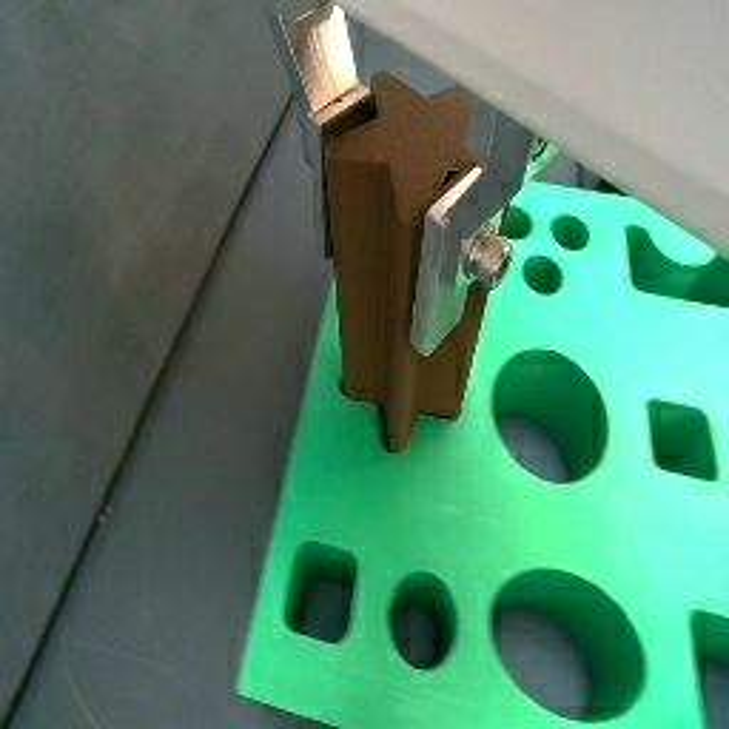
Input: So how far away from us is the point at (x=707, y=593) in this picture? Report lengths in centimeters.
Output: 16.5
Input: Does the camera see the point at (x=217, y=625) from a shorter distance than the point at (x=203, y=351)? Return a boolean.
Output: true
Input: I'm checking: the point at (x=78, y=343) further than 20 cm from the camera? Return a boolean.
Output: true
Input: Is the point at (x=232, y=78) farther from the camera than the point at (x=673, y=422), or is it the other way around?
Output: point at (x=232, y=78)
